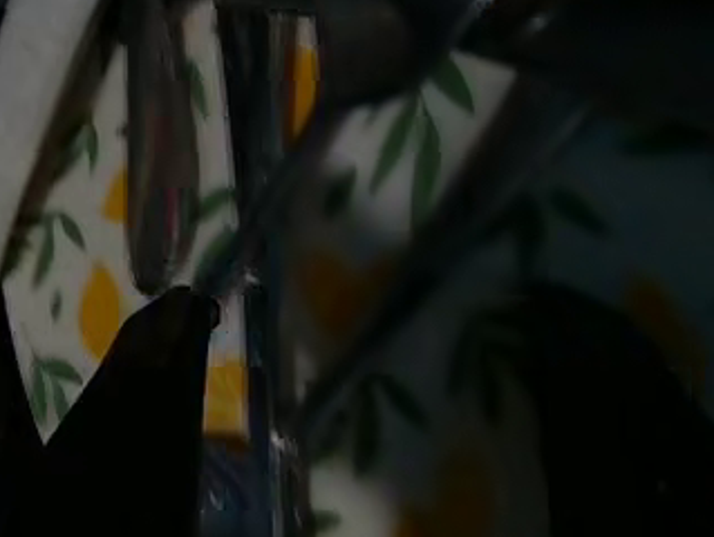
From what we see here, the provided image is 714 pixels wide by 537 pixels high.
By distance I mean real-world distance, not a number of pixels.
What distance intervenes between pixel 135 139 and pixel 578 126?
79mm

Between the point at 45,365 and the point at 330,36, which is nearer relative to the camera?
the point at 330,36

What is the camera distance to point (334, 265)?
0.124 m

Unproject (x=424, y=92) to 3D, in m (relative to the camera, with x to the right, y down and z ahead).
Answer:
(0.008, -0.021, 0.110)

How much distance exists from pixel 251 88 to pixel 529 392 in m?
0.054

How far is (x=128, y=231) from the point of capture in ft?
0.502

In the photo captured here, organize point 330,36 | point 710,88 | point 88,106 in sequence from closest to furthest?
point 710,88
point 330,36
point 88,106

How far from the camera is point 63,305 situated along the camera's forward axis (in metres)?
0.171

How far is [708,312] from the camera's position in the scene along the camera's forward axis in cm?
9.3

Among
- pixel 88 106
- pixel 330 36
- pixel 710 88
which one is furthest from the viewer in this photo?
pixel 88 106

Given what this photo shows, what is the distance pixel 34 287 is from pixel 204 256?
4.9 cm

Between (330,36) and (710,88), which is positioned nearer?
(710,88)

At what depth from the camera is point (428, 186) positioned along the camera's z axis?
0.360ft

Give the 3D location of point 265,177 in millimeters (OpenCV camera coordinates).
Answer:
(-13, -13, 128)

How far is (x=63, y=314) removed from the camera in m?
0.171

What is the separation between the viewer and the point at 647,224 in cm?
9.5

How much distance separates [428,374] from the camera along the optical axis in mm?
115

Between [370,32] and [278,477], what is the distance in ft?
0.198

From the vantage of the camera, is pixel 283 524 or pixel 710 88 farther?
pixel 283 524

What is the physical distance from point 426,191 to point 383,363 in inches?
0.98

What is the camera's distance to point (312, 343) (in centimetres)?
12.4

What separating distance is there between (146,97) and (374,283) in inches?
2.12

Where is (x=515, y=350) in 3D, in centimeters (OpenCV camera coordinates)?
(1.8, 0.9, 10.6)
